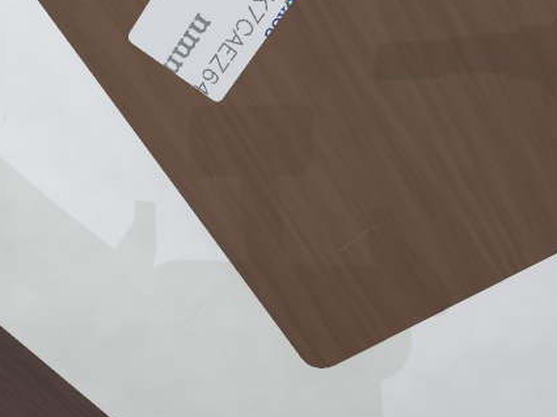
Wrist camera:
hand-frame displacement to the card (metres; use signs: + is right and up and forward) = -0.015, +0.029, +0.222
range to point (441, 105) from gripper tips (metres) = 0.243
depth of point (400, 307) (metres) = 0.331
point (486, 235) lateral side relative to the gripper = right
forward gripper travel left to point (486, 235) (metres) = 0.223
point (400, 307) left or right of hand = right
